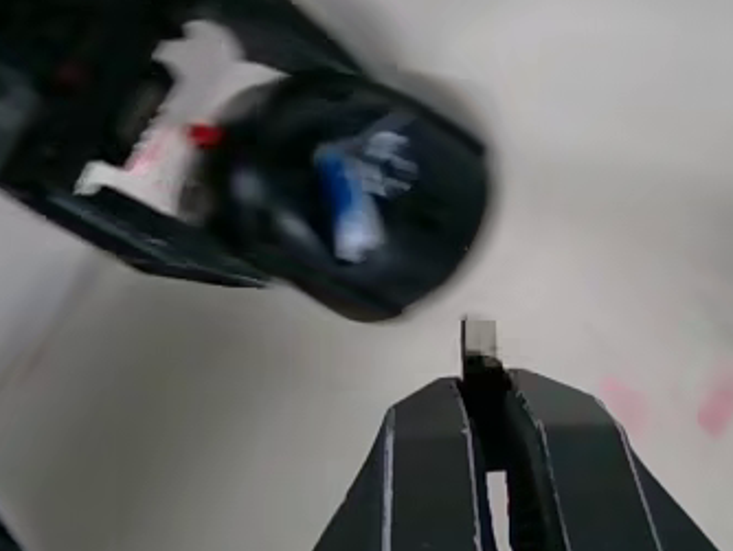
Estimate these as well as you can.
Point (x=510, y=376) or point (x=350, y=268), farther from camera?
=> point (x=350, y=268)
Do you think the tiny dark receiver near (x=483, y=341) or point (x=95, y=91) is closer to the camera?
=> the tiny dark receiver near (x=483, y=341)
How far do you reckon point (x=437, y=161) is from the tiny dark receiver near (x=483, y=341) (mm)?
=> ~119 millimetres
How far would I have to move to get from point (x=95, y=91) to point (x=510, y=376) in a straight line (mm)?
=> ~192 millimetres
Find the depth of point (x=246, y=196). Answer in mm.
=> ~239 millimetres
